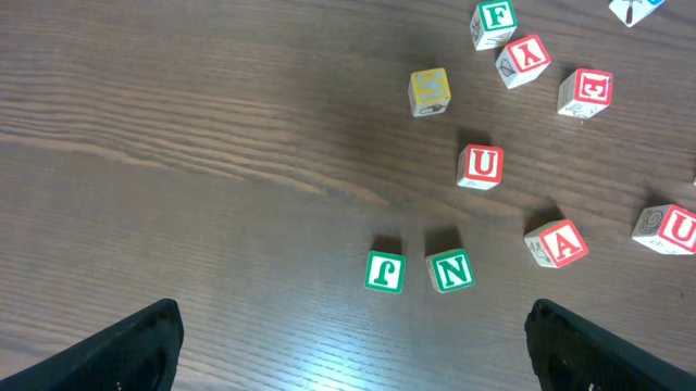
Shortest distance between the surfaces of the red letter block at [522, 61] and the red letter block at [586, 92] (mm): 21
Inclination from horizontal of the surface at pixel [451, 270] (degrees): 0
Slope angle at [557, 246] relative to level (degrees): 5
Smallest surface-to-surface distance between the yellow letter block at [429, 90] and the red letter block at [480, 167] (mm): 42
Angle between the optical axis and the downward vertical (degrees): 10
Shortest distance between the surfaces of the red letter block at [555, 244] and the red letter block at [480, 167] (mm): 48
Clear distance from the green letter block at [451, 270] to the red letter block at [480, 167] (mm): 57
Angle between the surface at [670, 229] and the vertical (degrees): 89
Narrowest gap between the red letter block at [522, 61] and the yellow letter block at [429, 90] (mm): 55
